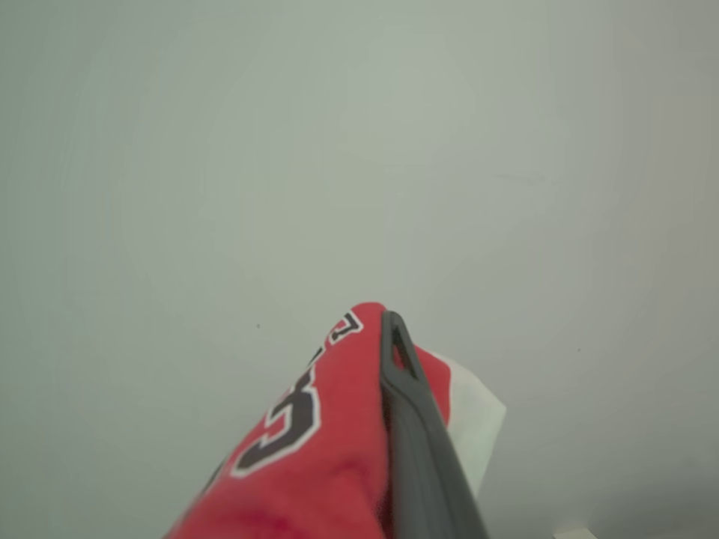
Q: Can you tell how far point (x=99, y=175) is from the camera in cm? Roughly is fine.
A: About 45 cm.
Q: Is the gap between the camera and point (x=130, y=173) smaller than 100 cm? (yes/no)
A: Yes.
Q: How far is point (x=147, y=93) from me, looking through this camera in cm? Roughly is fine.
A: About 44 cm.
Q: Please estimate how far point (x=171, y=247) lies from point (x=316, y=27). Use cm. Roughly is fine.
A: About 31 cm.
